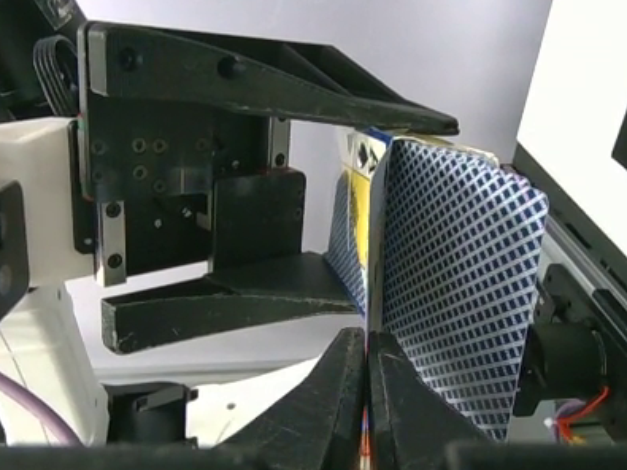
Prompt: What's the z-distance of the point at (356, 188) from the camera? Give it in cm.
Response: 23.1 centimetres

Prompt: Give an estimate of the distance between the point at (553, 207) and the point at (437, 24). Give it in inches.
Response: 8.7 inches

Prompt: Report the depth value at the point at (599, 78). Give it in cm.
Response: 50.6 centimetres

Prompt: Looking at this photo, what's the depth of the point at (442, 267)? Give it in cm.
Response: 15.9 centimetres

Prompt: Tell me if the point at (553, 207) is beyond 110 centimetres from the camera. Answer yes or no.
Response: no

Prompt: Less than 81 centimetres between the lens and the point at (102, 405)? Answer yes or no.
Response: yes

